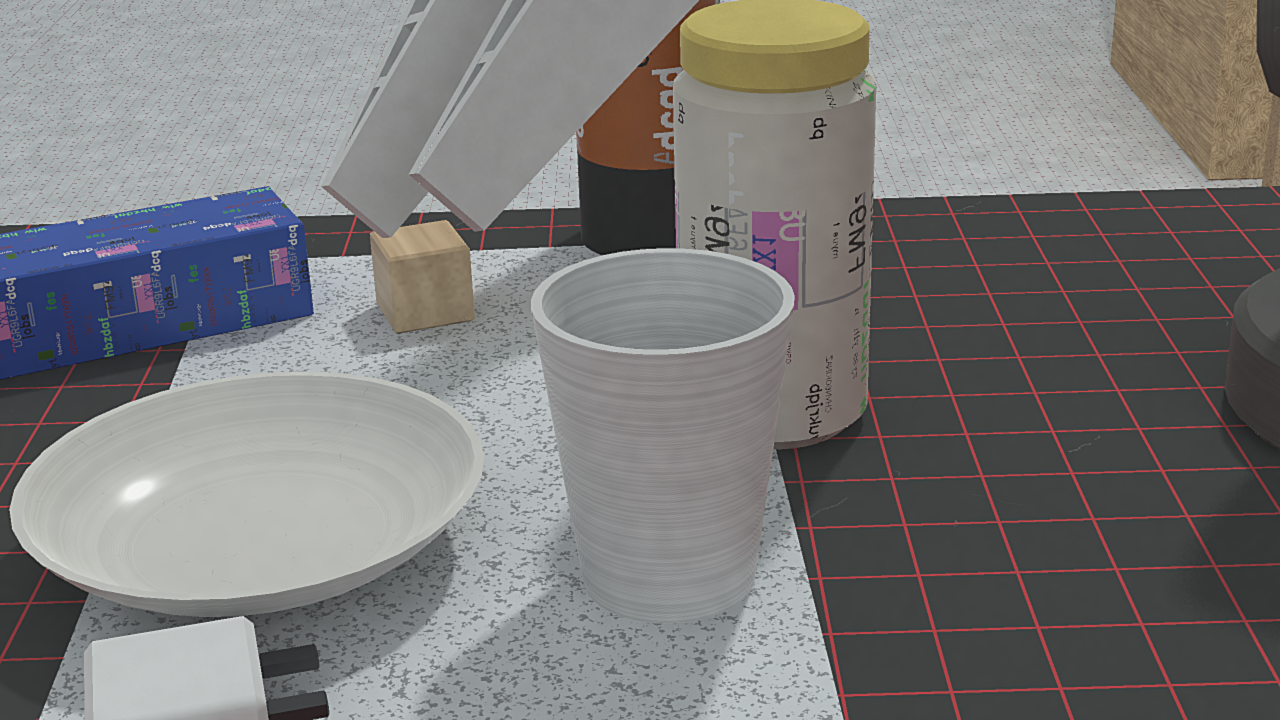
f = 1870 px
Give the depth of the cup located at (665,421) relative to the camera. Give it in cm. Use a full sentence. Answer: The z-distance from the camera to the cup located at (665,421) is 49.0 centimetres.
Give the depth of the bowl located at (247,492) relative to the camera. Give it in cm. Use a full sentence. Answer: The z-distance from the camera to the bowl located at (247,492) is 59.4 centimetres.
Give the depth of point (527,173) relative to the camera. Give it in cm. Use a full sentence. Answer: The z-distance from the camera to point (527,173) is 26.0 centimetres.
Give the depth of the jar located at (786,182) relative to the camera. Give it in cm. Use a full sentence. Answer: The z-distance from the camera to the jar located at (786,182) is 57.2 centimetres.
